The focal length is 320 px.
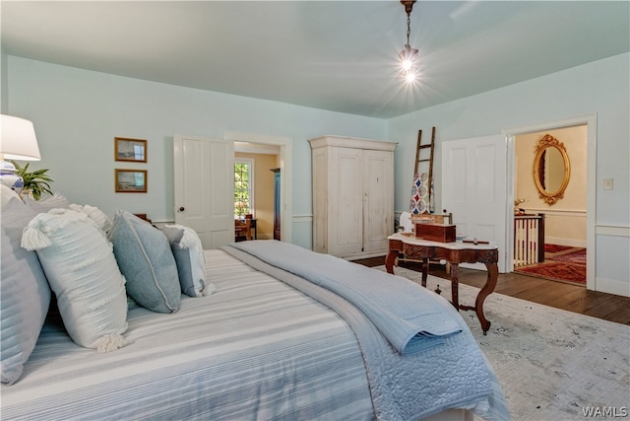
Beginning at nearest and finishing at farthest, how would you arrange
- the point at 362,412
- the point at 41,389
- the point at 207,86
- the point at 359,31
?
1. the point at 41,389
2. the point at 362,412
3. the point at 359,31
4. the point at 207,86

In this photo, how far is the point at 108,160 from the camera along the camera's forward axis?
380 centimetres

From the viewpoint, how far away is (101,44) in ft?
9.93

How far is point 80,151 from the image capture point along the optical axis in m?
3.65

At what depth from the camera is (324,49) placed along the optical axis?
3.13 metres

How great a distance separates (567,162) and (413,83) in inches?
186

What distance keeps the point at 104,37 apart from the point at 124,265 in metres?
2.76

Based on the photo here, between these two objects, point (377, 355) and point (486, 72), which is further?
point (486, 72)

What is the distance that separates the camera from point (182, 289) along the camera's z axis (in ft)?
4.57

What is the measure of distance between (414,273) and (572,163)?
197 inches

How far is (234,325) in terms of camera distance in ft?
3.49

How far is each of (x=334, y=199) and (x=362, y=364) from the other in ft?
13.3

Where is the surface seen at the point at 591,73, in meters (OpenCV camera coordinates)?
(3.12, -1.54, 3.56)

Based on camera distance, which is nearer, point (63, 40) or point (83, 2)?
point (83, 2)

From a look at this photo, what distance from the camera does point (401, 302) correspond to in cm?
121

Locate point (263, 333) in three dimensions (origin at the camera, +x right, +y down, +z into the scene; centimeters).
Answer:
(-17, 40, 102)

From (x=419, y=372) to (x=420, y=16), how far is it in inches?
103

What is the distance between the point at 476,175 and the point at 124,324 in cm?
475

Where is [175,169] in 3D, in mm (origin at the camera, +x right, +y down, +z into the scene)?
(-1770, -525, 4004)

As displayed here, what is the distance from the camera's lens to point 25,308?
0.80 metres

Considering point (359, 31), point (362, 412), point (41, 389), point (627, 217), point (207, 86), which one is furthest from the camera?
point (207, 86)

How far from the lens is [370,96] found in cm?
463
